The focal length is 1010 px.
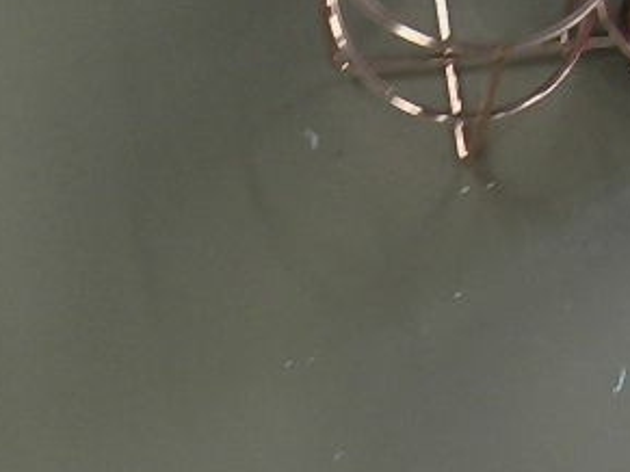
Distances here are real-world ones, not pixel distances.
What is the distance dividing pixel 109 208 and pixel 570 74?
0.185m

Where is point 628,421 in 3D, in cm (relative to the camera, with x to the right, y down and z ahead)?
(11.5, 6.8, 35.7)

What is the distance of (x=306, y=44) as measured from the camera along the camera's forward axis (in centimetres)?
40.7

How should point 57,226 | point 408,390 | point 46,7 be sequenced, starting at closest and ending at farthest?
point 408,390 → point 57,226 → point 46,7

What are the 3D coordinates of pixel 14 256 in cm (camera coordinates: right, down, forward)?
(-11.0, 0.8, 38.9)

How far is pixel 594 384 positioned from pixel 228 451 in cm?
13.6

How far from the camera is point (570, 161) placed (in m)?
0.386

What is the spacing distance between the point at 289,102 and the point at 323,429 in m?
0.127

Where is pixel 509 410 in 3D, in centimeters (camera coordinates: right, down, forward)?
(7.1, 6.3, 36.0)

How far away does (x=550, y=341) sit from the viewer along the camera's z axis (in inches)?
14.38

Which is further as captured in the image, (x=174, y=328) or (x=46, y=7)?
(x=46, y=7)

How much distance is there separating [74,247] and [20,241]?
20mm

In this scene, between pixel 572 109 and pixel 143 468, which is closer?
pixel 143 468

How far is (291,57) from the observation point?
40.5cm

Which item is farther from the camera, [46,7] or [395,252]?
[46,7]

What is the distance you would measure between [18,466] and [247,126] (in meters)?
0.151

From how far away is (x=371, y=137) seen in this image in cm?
39.3

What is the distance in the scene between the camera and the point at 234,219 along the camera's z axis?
1.266 feet

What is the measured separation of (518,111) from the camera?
0.393 m

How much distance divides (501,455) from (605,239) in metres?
0.092

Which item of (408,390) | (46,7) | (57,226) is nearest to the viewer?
(408,390)

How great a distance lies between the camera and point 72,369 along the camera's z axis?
1.234ft

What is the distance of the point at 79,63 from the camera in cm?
40.9
